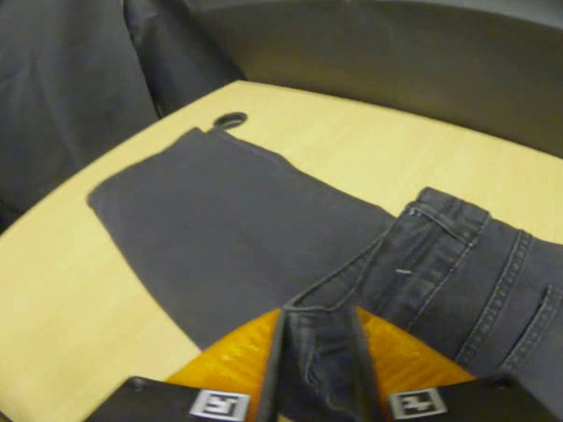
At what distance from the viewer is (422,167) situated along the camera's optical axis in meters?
0.32

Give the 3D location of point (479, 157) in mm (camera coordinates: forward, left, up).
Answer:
(307, -240, 72)

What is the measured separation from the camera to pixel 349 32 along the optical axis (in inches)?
12.77

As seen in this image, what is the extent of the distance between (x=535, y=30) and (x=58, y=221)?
663 mm

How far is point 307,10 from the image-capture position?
332 millimetres

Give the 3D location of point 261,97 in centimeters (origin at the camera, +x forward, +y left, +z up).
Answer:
(49.9, 4.0, 22.6)

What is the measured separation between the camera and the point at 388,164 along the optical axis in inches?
12.91

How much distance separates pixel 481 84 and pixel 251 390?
383 millimetres

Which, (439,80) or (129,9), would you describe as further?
(129,9)

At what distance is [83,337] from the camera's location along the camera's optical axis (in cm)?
22.5

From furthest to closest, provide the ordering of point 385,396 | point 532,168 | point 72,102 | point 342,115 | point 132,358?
point 72,102 > point 342,115 > point 532,168 > point 132,358 > point 385,396

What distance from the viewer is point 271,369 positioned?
0.304 ft

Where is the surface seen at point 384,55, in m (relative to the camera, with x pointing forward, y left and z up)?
(0.323, -0.127, 0.225)

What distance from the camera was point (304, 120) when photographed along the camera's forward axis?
16.39 inches

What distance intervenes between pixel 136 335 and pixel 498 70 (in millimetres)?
476

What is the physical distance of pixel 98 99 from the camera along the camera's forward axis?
577mm

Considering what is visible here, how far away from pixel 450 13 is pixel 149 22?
64.3cm

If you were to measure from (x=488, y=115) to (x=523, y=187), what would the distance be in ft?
0.37

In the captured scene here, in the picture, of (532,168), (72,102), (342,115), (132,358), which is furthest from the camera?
(72,102)

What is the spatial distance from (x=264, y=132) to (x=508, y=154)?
13.24 inches

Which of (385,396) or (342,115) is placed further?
(342,115)

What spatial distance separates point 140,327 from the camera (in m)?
0.23

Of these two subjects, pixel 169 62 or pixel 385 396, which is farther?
pixel 169 62
